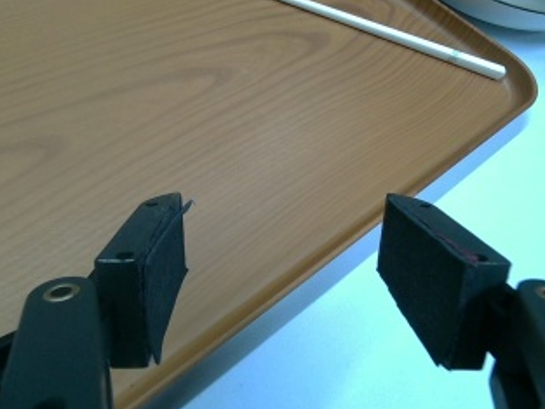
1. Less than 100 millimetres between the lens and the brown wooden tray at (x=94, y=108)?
No
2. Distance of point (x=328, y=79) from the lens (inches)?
9.2 inches
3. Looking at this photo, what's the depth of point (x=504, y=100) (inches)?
9.9 inches
